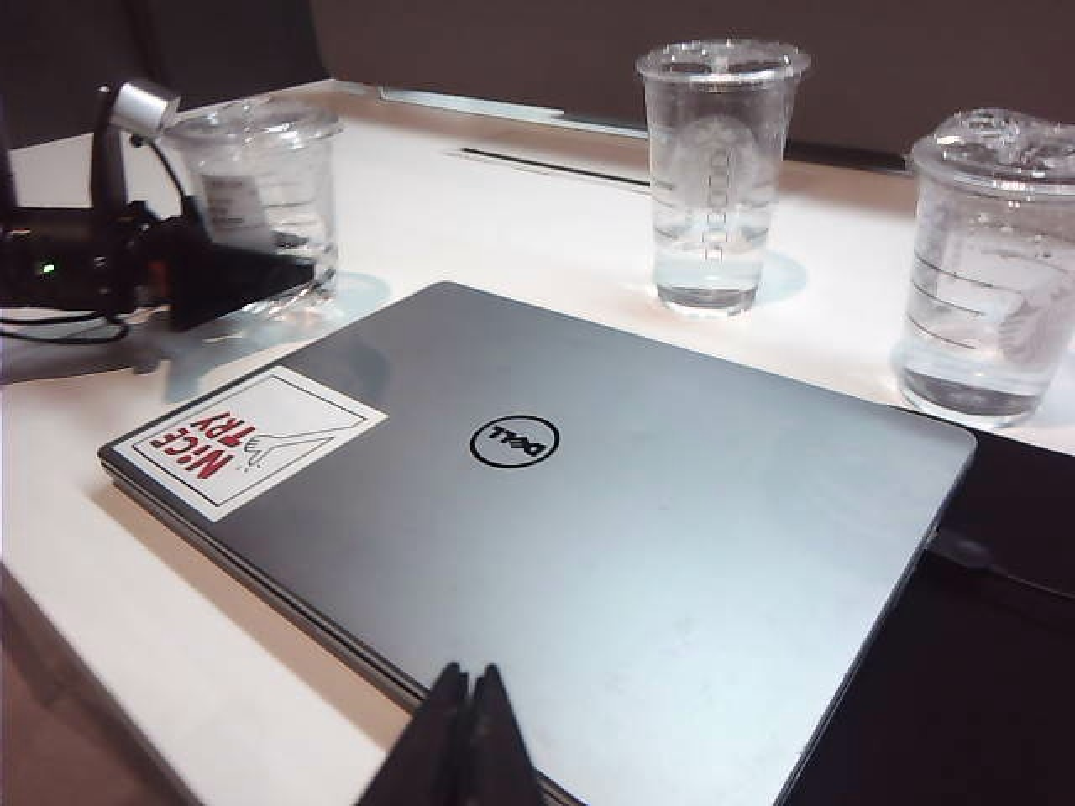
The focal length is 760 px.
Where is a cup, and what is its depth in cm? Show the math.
Pixel: (718, 96)
Edge pixels: (723, 41), (723, 314)
Size in the image = 314 − 41 = 273 px
Actual size ≈ 15.6 cm
Distance from the camera = focal length × actual size ÷ size in the image = 760 × 15.6 ÷ 273 = 43.4 cm
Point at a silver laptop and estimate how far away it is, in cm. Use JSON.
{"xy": [674, 536], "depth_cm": 28.2}
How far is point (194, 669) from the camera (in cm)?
27.0
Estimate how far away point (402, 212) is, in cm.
68.1
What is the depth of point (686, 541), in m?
0.279
